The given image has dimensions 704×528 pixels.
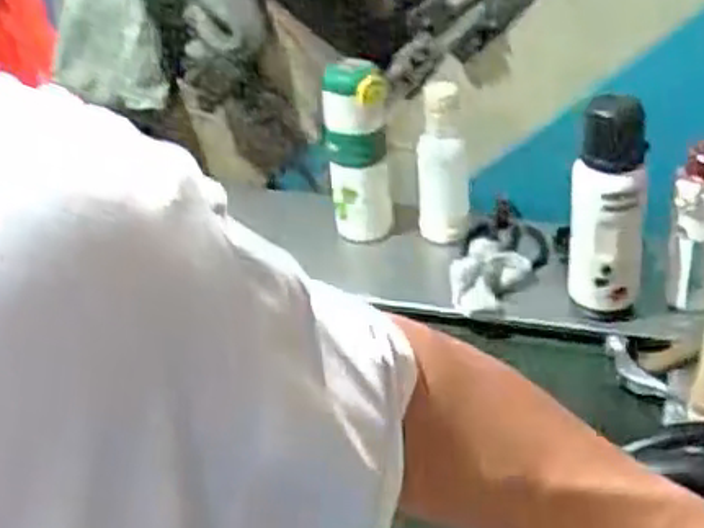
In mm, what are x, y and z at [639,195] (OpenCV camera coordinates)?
(292, -70, 970)

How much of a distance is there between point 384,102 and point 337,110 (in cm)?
9.3

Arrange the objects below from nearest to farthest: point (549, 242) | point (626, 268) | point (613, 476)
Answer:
1. point (613, 476)
2. point (626, 268)
3. point (549, 242)

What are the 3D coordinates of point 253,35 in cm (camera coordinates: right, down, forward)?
(-14.0, -33.4, 146.7)

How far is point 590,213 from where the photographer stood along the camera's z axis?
1.01m

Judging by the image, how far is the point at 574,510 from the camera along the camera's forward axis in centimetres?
43.5

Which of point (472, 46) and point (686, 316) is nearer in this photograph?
point (686, 316)

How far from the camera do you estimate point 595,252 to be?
102.4 centimetres

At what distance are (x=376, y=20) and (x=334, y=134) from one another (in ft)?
1.66

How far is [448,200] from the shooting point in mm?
1247

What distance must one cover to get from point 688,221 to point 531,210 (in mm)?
258

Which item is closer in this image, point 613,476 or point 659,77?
point 613,476

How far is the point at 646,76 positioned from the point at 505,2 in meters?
0.22

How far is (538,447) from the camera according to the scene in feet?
1.42

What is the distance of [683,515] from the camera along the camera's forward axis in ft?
1.40

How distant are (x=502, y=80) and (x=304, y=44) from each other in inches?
12.91

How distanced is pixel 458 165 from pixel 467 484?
2.593ft

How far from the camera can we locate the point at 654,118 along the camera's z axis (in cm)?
124.2

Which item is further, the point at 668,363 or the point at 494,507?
the point at 668,363

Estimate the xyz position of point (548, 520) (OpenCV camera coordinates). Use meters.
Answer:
(0.090, 0.118, 0.440)

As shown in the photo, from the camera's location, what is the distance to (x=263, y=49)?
4.881 feet

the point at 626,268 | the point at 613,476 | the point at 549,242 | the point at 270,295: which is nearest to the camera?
the point at 270,295

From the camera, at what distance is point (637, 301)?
1040 millimetres
